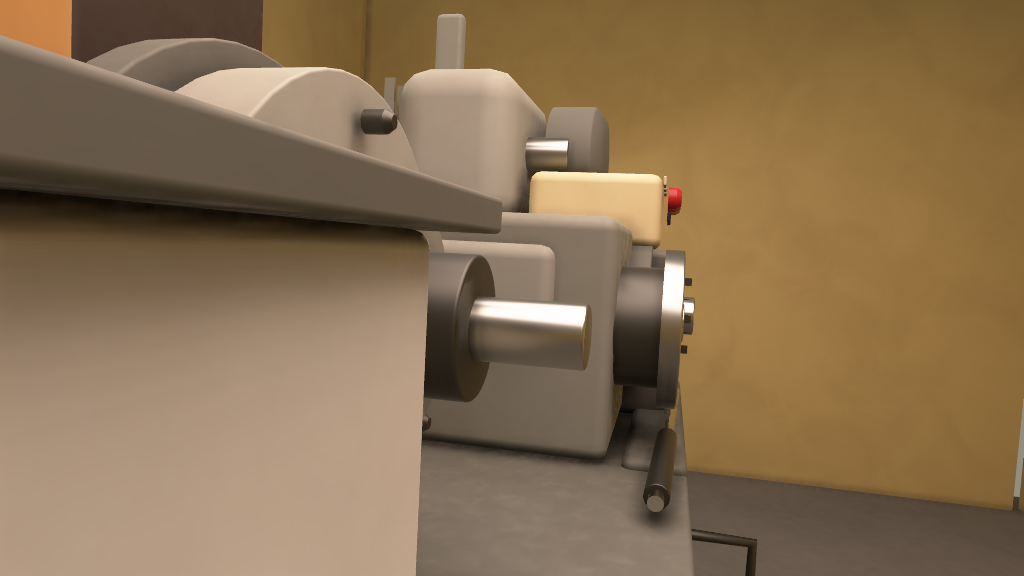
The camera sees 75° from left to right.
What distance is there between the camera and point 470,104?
177.0cm

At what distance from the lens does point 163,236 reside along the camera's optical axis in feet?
0.78

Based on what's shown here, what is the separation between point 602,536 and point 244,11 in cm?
93.4

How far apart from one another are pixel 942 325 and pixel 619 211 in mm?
2570

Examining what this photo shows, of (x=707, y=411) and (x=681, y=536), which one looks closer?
(x=681, y=536)

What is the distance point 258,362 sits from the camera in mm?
299

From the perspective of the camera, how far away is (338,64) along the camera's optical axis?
3.76 m

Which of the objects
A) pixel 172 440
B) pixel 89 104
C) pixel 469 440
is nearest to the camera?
pixel 89 104

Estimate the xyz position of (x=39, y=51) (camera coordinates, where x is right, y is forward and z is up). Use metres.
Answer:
(-0.104, 0.146, 0.052)

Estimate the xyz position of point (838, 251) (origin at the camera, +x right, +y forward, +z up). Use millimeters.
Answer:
(1724, 3513, 193)

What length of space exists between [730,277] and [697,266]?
185mm

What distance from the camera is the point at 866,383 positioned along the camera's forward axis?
3.51 m

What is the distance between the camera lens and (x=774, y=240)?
358.3 centimetres

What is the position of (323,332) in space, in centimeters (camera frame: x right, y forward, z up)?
(-10.0, 35.4, -2.4)

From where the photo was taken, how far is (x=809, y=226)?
353.9cm

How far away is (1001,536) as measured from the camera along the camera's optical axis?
3.05m

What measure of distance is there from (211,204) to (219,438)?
0.10m

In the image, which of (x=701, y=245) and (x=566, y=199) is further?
(x=701, y=245)

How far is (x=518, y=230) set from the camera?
134.8 cm

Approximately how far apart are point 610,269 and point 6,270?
118.1cm

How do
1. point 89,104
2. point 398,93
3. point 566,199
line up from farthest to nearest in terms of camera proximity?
point 398,93 > point 566,199 > point 89,104

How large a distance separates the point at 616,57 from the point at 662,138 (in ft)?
1.73

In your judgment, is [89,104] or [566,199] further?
[566,199]
